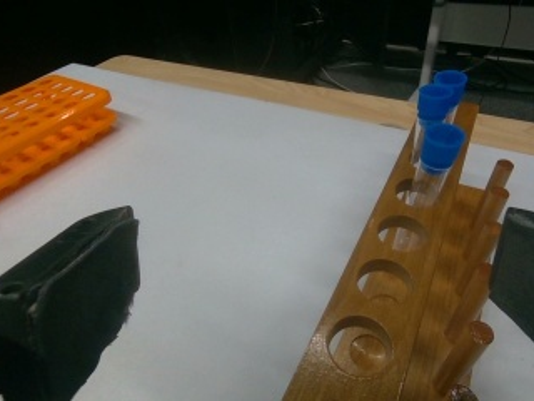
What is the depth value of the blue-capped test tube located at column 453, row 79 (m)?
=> Approx. 0.196 meters
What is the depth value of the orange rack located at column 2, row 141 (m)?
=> Approx. 0.347 meters
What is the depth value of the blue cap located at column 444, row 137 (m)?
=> Approx. 0.156 meters
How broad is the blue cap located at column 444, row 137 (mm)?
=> Approx. 15 millimeters
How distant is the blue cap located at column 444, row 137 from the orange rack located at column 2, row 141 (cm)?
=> Approx. 38.9 centimeters
